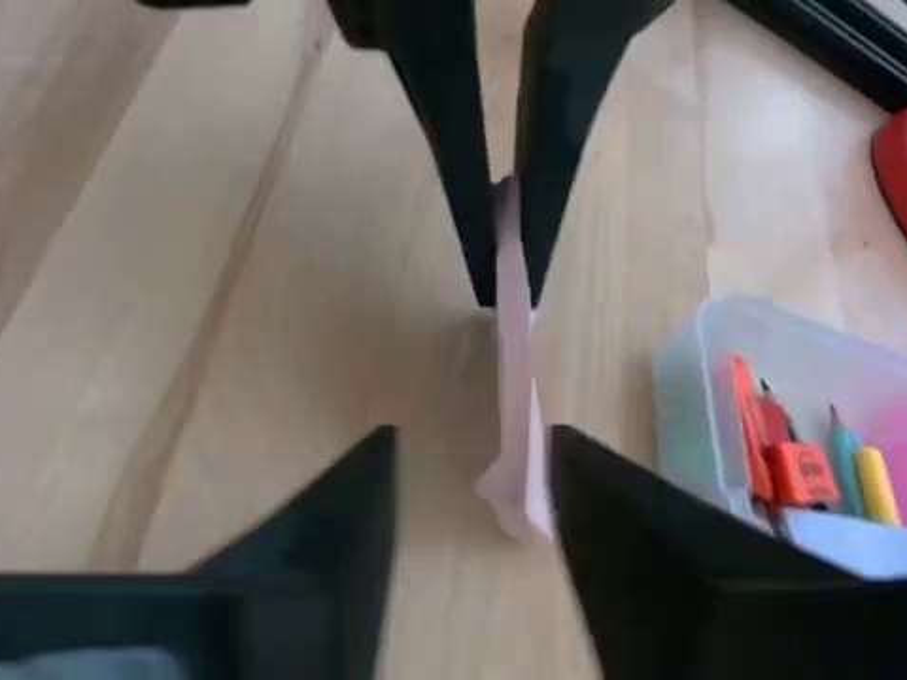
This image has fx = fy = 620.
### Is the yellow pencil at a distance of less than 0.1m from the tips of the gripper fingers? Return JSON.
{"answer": false}

